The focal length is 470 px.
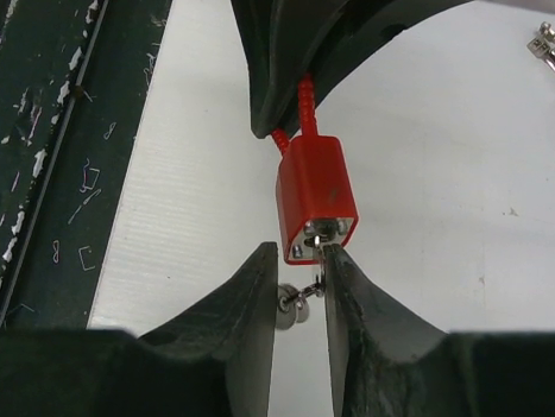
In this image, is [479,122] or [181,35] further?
[479,122]

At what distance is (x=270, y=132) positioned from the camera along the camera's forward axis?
0.629 ft

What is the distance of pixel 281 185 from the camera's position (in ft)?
0.498

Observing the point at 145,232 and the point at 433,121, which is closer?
the point at 145,232

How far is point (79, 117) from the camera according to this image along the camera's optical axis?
0.292 metres

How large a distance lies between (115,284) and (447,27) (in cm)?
31.8

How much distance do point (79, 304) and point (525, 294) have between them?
285mm

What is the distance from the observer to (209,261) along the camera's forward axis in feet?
0.881

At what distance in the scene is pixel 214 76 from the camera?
305 mm

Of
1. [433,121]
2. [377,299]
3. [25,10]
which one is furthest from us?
[433,121]

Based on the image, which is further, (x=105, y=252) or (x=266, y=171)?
(x=266, y=171)

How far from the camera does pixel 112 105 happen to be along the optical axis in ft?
0.982

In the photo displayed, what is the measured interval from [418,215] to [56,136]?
0.761 feet

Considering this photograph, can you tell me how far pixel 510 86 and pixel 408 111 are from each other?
106 millimetres

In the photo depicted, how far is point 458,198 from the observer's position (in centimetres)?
32.3

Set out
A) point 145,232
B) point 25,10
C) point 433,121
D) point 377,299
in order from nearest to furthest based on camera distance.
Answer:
1. point 377,299
2. point 145,232
3. point 25,10
4. point 433,121

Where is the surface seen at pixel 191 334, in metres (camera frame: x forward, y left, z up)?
(0.079, 0.014, -0.021)

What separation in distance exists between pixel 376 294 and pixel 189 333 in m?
0.042

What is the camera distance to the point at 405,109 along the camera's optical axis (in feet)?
1.100

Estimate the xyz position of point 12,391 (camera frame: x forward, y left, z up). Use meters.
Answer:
(0.033, 0.018, -0.013)

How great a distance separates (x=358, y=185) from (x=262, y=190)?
0.065 metres

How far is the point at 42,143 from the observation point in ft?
0.866

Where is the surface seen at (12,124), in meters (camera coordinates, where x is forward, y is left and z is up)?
(0.263, 0.147, 0.047)
